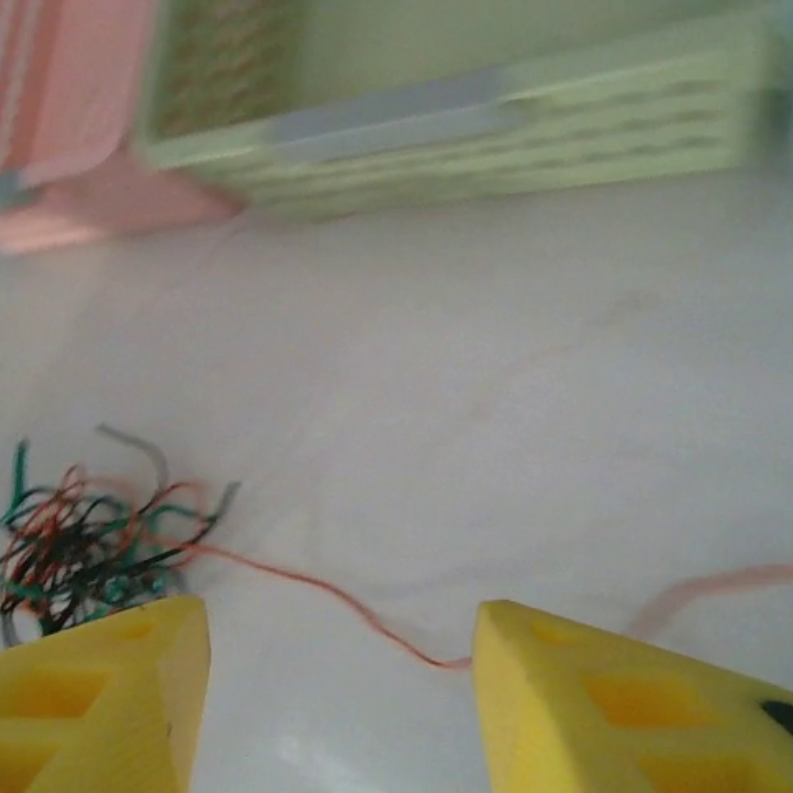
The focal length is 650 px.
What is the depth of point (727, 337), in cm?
20.2
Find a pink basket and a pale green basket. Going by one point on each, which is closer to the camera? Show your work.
Pink basket: at (7, 156), depth ≈ 41.5 cm
Pale green basket: at (590, 98), depth ≈ 16.9 cm
Compare the depths: 16.9 < 41.5
Answer: pale green basket
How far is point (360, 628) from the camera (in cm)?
24.6
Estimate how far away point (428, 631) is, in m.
0.233
